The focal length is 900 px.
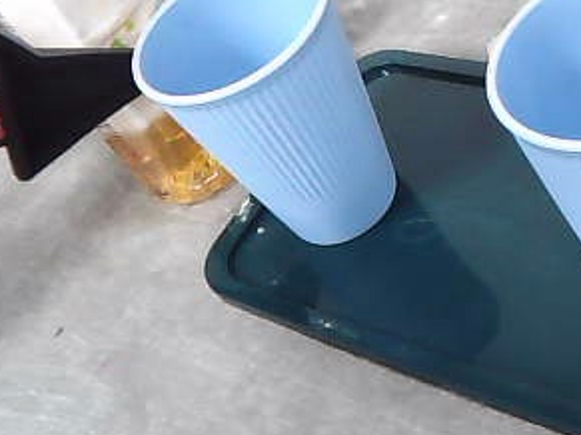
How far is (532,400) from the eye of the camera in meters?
0.317

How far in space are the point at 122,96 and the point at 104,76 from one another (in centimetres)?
1.3

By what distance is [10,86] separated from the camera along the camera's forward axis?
405 mm

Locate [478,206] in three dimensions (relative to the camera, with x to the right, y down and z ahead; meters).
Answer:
(0.082, -0.005, 0.390)

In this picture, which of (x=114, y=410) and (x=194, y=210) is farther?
(x=194, y=210)

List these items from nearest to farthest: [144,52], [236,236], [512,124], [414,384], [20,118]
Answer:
1. [512,124]
2. [414,384]
3. [144,52]
4. [20,118]
5. [236,236]

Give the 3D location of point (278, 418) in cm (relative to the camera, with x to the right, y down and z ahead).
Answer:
(-0.5, 8.3, 37.4)

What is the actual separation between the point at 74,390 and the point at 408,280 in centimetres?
17.2

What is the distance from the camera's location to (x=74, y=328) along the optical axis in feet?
1.548

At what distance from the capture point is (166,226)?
48.9 cm

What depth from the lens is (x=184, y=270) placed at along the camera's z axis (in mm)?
461

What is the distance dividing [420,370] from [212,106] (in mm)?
127

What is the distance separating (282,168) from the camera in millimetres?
371

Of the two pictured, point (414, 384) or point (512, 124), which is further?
point (414, 384)

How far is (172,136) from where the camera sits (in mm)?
473

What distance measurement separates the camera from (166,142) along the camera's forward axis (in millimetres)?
473

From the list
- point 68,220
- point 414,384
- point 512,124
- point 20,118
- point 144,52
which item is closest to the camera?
point 512,124

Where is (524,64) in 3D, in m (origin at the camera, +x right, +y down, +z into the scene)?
(0.075, -0.050, 0.289)

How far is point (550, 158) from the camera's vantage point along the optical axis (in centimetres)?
25.4

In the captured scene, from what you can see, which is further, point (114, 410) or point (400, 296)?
point (114, 410)

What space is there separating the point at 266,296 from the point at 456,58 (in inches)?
6.28

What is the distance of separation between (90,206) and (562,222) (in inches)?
10.97
